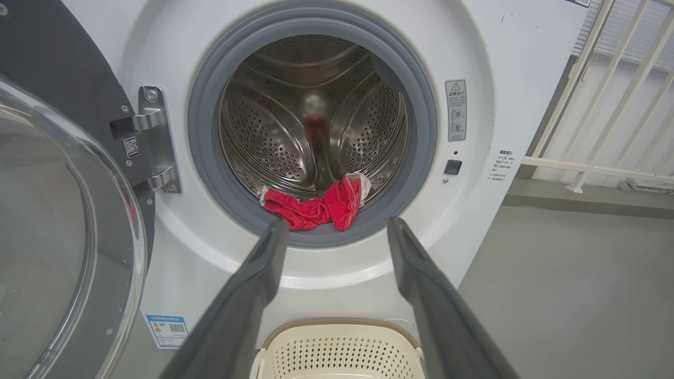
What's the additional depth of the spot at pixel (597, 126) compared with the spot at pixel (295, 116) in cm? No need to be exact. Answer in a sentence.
The additional distance from the camera to the spot at pixel (597, 126), beyond the spot at pixel (295, 116), is 50cm.
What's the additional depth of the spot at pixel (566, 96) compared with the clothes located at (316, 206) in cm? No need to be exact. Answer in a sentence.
The additional distance from the camera to the spot at pixel (566, 96), beyond the clothes located at (316, 206), is 65cm.
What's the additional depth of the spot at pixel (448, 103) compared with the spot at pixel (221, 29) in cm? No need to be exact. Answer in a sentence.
The additional distance from the camera to the spot at pixel (448, 103), beyond the spot at pixel (221, 29), is 6cm.
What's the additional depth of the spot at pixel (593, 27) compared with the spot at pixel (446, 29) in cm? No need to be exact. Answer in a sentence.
The additional distance from the camera to the spot at pixel (593, 27), beyond the spot at pixel (446, 29), is 69cm.
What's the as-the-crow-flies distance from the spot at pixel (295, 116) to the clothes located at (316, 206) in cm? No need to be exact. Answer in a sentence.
A straight line from the spot at pixel (295, 116) to the clothes located at (316, 206) would be 31cm long.
